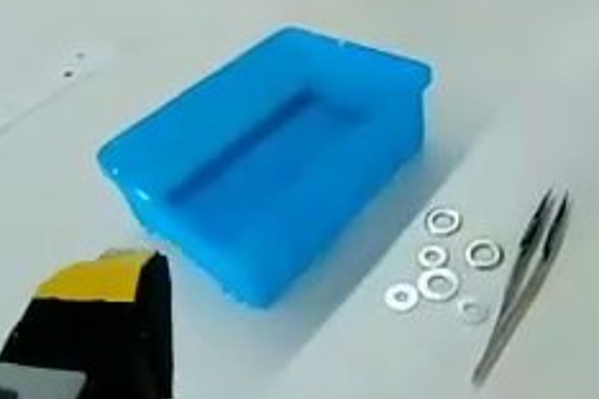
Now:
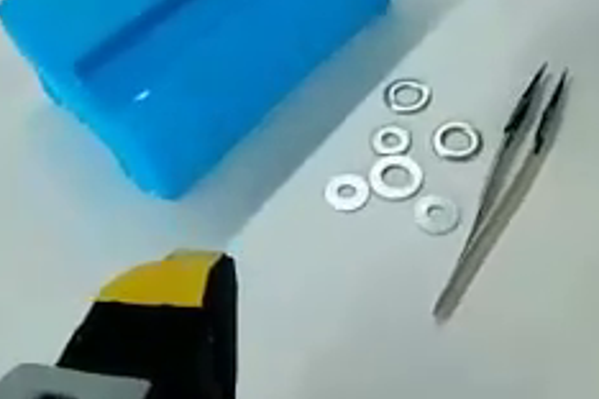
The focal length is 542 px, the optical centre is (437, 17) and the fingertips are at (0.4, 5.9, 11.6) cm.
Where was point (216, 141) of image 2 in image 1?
[295, 262]
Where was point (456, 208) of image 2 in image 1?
[485, 305]
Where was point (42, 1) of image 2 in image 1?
[136, 146]
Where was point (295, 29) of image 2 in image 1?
[352, 176]
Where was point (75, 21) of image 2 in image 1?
[164, 162]
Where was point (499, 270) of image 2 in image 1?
[520, 348]
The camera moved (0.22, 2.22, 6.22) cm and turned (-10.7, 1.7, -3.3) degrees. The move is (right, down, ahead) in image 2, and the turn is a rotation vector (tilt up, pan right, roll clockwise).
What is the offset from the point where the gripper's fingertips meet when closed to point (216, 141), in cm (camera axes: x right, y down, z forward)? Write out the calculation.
Match in image 1: (295, 262)
Lens distortion: large, but it mostly cancels out here
With the camera's turn undone = (295, 262) rotated by (10.7, -1.7, 3.3) degrees = (277, 142)
Shift in x = 277 − 216 = 61 px
Pixels from centre = 277 − 437 = -160 px
Depth = (focal length × move right − pixels from centre × move ahead) ÷ shift = (542 × 0.22 − (-160) × 6.22) ÷ 61 = (119.24 − (-995.2)) ÷ 61 = 1114.44 ÷ 61 = 18.3 cm
Right of the camera ≈ -8.1 cm
Down from the camera ≈ 4.5 cm
Offset = (right, down, depth) − fingertips = (-8.1, 4.5, 18.3) − (0.4, 5.9, 11.6) = (-8.5, -1.4, 6.7) cm
If I closed now, would that point be between the fingertips? no
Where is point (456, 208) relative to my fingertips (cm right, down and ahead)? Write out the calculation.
Match in image 1: (485, 305)
Lens distortion: too large to triangulate
Depth by eye ≈ 18.1 cm
Right of the camera ≈ 0.7 cm
Down from the camera ≈ 6.7 cm
Offset = (right, down, depth) − fingertips = (0.7, 6.7, 18.1) − (0.4, 5.9, 11.6) = (0.3, 0.8, 6.5) cm
If I closed now, would that point be between the fingertips? no
